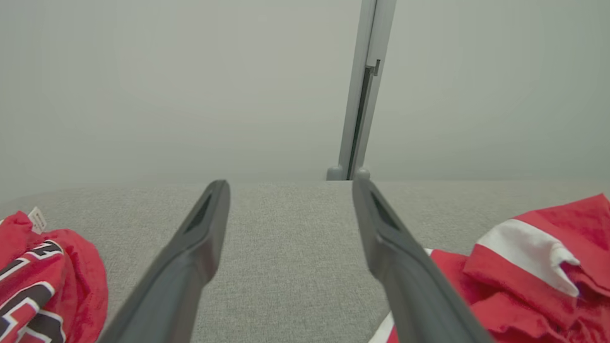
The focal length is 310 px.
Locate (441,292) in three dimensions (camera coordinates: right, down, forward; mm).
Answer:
(29, 26, 66)

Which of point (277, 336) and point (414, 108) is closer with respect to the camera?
point (277, 336)

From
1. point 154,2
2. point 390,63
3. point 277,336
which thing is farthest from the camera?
point 390,63

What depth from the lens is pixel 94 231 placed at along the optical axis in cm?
32.2

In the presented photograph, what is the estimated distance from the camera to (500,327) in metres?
0.186

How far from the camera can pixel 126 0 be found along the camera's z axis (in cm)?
56.0

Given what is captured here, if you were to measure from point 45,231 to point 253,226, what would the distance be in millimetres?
224

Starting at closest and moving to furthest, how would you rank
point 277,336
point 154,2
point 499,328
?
1. point 499,328
2. point 277,336
3. point 154,2

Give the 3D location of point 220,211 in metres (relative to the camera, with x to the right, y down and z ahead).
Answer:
(-0.025, 0.012, 0.092)

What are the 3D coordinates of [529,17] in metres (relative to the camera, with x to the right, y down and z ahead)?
(0.484, -0.333, 0.654)

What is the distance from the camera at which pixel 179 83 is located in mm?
644

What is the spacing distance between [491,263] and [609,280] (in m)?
0.069

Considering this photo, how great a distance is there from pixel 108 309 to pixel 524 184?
59.3 cm

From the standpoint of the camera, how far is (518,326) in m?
0.182

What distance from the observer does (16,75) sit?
0.589 metres

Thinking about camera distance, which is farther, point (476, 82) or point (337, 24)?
point (476, 82)

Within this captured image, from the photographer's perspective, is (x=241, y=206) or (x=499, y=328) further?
(x=241, y=206)

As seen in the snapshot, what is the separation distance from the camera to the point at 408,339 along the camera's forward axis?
66 mm

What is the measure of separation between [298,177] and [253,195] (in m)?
0.381

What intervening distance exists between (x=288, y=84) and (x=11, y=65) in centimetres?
56.0

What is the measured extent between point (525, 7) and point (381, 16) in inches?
12.30

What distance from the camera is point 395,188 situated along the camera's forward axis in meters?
0.464

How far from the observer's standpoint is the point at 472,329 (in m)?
0.059
